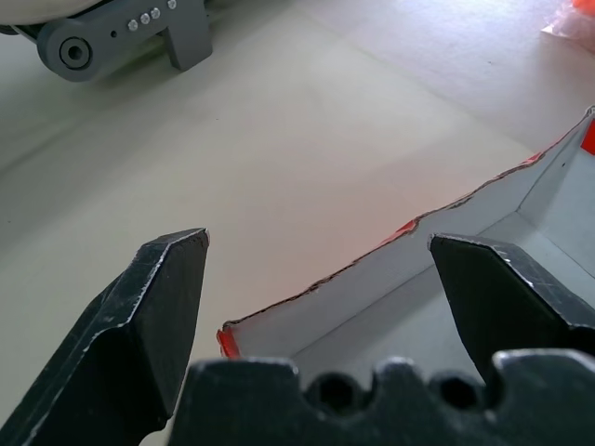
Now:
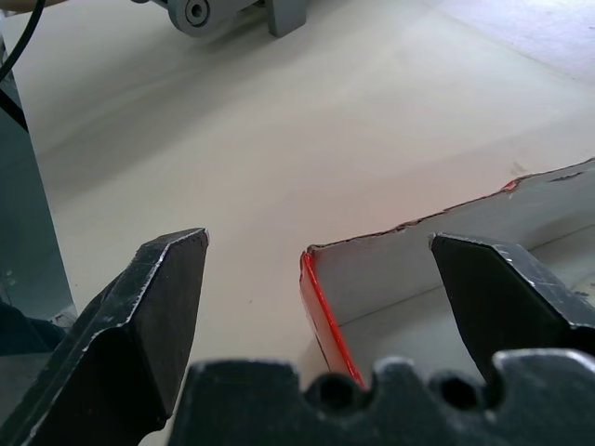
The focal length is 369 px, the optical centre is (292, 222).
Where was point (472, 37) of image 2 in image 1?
[382, 71]
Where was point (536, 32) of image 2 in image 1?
[442, 65]
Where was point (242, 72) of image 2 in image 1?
[140, 114]
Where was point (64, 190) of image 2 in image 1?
out of view
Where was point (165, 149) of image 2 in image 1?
[48, 214]
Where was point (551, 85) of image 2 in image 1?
[456, 125]
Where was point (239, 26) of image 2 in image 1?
[139, 57]
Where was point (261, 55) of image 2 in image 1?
[163, 92]
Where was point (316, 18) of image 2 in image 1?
[224, 47]
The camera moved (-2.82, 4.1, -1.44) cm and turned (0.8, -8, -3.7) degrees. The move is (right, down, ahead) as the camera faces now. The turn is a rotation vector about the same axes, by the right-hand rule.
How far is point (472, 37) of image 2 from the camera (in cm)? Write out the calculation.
In image 1: (382, 71)
Lens distortion: small
With the camera's turn undone = (382, 71) rotated by (-0.8, 8, 3.7) degrees = (448, 78)
Parallax in y = 78 - 37 = 41 px
Pixels from centre = 78 - 222 = -144 px
Depth = (focal length × move down - pixels from centre × move ahead) / parallax = (369 × 4.1 - (-144) × (-1.44)) / 41 = (1512.9 - 207.36) / 41 = 1305.54 / 41 = 31.8 cm
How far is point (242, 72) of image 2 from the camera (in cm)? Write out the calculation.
In image 1: (140, 114)
Lens distortion: small
With the camera's turn undone = (140, 114) rotated by (-0.8, 8, 3.7) degrees = (204, 117)
Parallax in y = 117 - 72 = 45 px
Pixels from centre = 117 - 222 = -105 px
Depth = (focal length × move down - pixels from centre × move ahead) / parallax = (369 × 4.1 - (-105) × (-1.44)) / 45 = (1512.9 - 151.2) / 45 = 1361.7 / 45 = 30.3 cm
